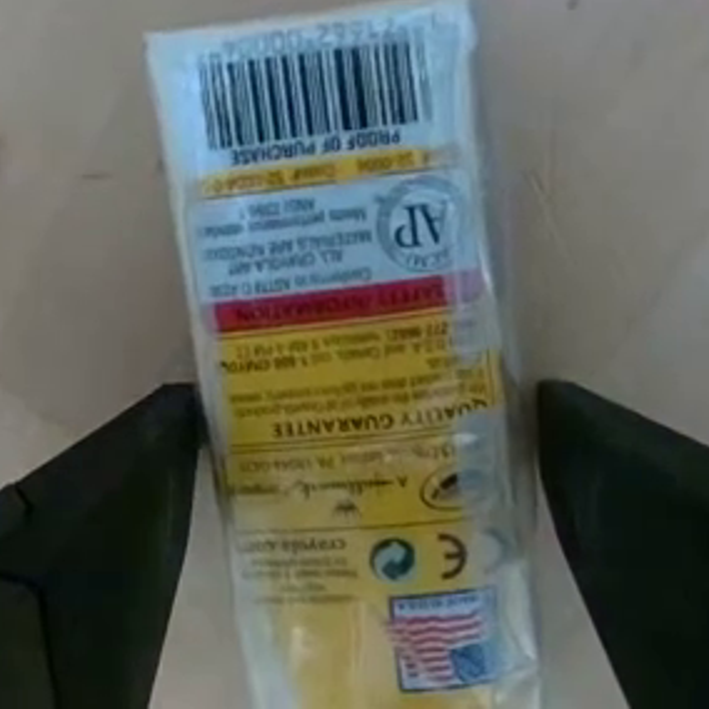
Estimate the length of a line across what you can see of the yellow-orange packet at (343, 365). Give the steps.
True size ≈ 3.4 cm
Edges: (201, 381), (504, 349)
Size in the image = √((504 − 201)² + (381 − 349)²) = 305 px
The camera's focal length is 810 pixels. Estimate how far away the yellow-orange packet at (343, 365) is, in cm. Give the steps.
Distance from the camera = focal length × true size ÷ size in the image = 810 × 3.4 ÷ 305 = 9.0 cm
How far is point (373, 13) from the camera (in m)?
0.086
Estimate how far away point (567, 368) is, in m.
0.097
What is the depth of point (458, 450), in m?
0.091
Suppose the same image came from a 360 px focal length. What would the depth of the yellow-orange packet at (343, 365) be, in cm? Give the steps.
Distance from the camera = focal length × true size ÷ size in the image = 360 × 3.4 ÷ 305 = 4.0 cm
